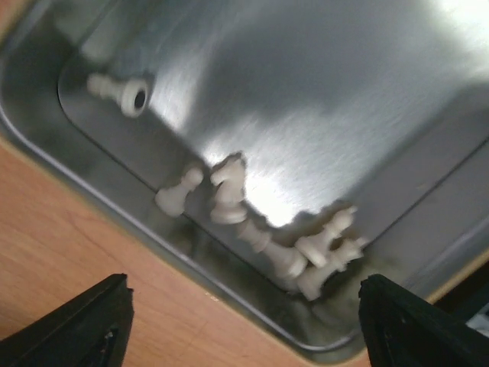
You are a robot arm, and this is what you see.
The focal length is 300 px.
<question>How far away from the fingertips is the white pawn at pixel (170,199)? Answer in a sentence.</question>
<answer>Measured at the fingertips, my distance to the white pawn at pixel (170,199) is 79 mm.</answer>
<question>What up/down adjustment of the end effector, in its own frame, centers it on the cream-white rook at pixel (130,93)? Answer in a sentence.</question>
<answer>In the end effector frame, the vertical misalignment between the approach axis and the cream-white rook at pixel (130,93) is 52 mm up.</answer>
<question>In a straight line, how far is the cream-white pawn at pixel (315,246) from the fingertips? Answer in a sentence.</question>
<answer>The cream-white pawn at pixel (315,246) lies roughly 84 mm from the fingertips.</answer>
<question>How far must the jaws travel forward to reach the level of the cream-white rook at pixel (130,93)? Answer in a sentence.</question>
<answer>The gripper's remaining advance to be level with the cream-white rook at pixel (130,93) is 68 mm.</answer>
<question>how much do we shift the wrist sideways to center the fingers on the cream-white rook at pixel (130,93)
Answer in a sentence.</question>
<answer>In the left-right direction, the cream-white rook at pixel (130,93) is displaced from the claw by 53 mm left.</answer>
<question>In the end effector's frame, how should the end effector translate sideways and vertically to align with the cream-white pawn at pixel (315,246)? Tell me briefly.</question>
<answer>Go 39 mm right and 31 mm down.</answer>
